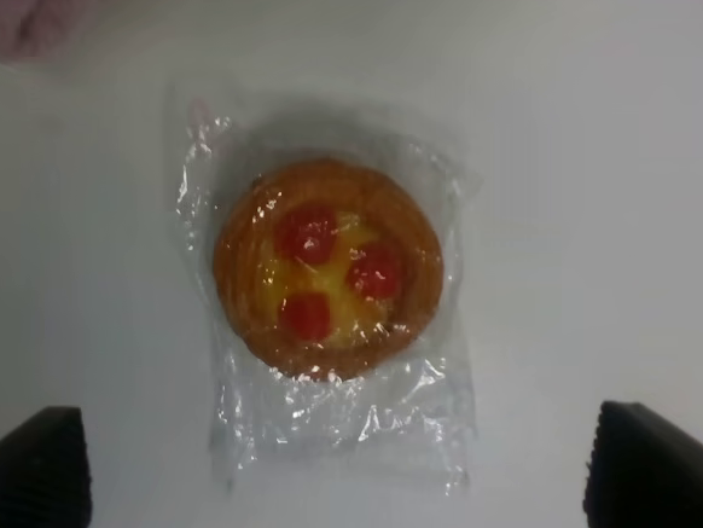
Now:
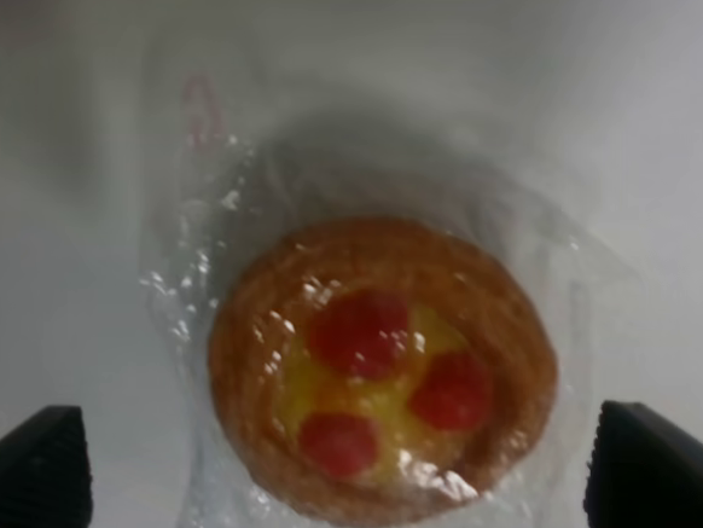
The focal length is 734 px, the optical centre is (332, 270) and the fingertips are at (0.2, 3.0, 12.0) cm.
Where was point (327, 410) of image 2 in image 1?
[293, 292]
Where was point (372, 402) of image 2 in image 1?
[322, 282]
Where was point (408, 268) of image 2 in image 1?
[331, 185]
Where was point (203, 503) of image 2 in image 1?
[225, 383]
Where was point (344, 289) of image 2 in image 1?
[292, 203]
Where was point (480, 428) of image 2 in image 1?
[397, 294]
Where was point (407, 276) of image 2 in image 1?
[332, 190]
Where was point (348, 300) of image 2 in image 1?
[295, 210]
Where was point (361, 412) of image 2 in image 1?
[316, 290]
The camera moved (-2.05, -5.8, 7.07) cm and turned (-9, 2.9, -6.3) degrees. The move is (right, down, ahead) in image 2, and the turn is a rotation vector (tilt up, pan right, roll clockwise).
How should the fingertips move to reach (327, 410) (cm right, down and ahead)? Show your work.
Match in image 1: (293, 292)
Lens distortion: small
With the camera's turn undone = (293, 292) rotated by (9, -2.9, 6.3) degrees = (259, 170)
Parallax in y = 170 - 410 = -240 px
Pixels from centre = 170 - 270 = -100 px
Depth = (focal length × move down - pixels from centre × move ahead) / parallax = (734 × (-5.8) - (-100) × 7.07) / (-240) = (-4257.2 - (-707)) / (-240) = -3550.2 / (-240) = 14.8 cm
Right of the camera = (x - centre x) × depth / focal length = (327 - 332) × 14.8 / 734 = -0.1 cm
Down from the camera = (y - centre y) × depth / focal length = (410 - 270) × 14.8 / 734 = 2.8 cm
From the fingertips = (right, down, depth) - fingertips = (-0.1, 2.8, 14.8) - (0.2, 3.0, 12.0) = (-0.3, -0.2, 2.8) cm
Between the fingers? no
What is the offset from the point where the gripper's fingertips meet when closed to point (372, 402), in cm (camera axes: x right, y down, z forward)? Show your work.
Match in image 1: (322, 282)
Lens distortion: small
With the camera's turn undone = (322, 282) rotated by (9, -2.9, 6.3) degrees = (290, 163)
Parallax in y = 163 - 402 = -239 px
Pixels from centre = 163 - 270 = -107 px
Depth = (focal length × move down - pixels from centre × move ahead) / parallax = (734 × (-5.8) - (-107) × 7.07) / (-239) = (-4257.2 - (-756.49)) / (-239) = -3500.71 / (-239) = 14.6 cm
Right of the camera = (x - centre x) × depth / focal length = (372 - 332) × 14.6 / 734 = 0.8 cm
Down from the camera = (y - centre y) × depth / focal length = (402 - 270) × 14.6 / 734 = 2.6 cm
From the fingertips = (right, down, depth) - fingertips = (0.8, 2.6, 14.6) - (0.2, 3.0, 12.0) = (0.6, -0.4, 2.6) cm
Between the fingers? no
